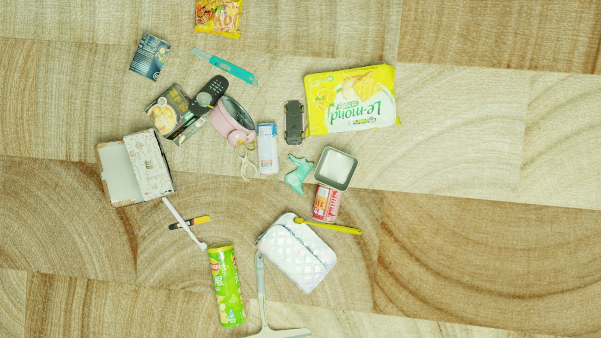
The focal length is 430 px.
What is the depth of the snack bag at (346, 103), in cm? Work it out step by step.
Edges: (306, 105), (395, 94)
Physical span ≈ 22.7 cm
Span in the image = sqrt((395 - 306)^2 + (105 - 94)^2) = 90 px
Distance = focal length * physical span / span in the image = 430 * 22.7 / 90 = 108.5 cm
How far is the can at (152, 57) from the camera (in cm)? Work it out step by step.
Edges: (157, 37), (140, 75)
Physical span ≈ 10.9 cm
Span in the image = sqrt((157 - 140)^2 + (75 - 37)^2) = 42 px
Distance = focal length * physical span / span in the image = 430 * 10.9 / 42 = 111.6 cm
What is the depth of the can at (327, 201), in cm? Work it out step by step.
Edges: (330, 187), (322, 221)
Physical span ≈ 9.2 cm
Span in the image = sqrt((330 - 322)^2 + (221 - 187)^2) = 35 px
Distance = focal length * physical span / span in the image = 430 * 9.2 / 35 = 113.0 cm
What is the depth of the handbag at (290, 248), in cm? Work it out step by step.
Edges: (269, 226), (324, 278)
Physical span ≈ 19.5 cm
Span in the image = sqrt((324 - 269)^2 + (278 - 226)^2) = 76 px
Distance = focal length * physical span / span in the image = 430 * 19.5 / 76 = 110.3 cm
